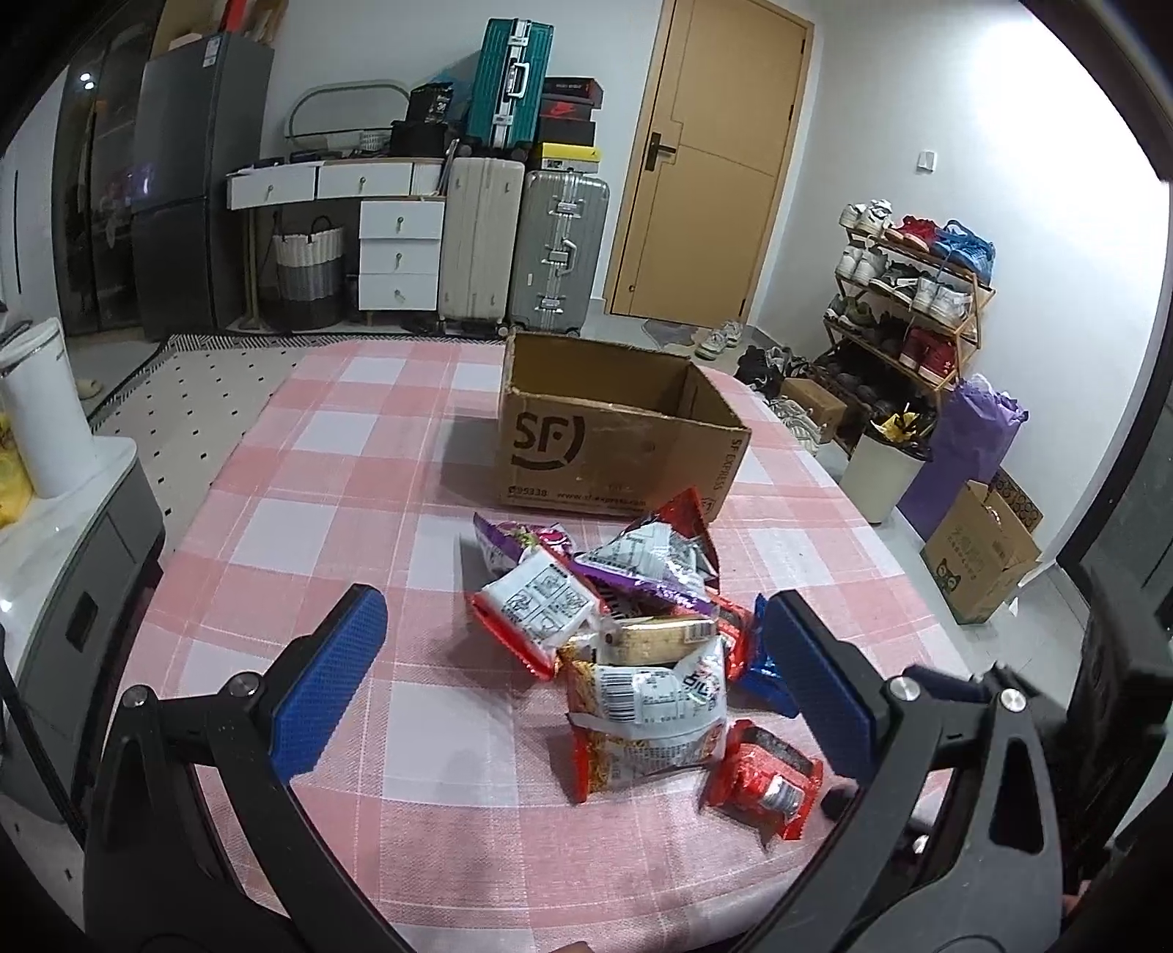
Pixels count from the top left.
Determine whether the cardboard box located at column 605, row 428 is wider than 20 inches. Yes or no?
no
What's the straight distance from the cardboard box located at column 605, row 428 over to the shoe rack located at column 841, row 332? Round it.
98 inches
What's farther from the viewpoint: the shoe rack located at column 841, row 332 or the pink-and-white checked cloth?
the shoe rack
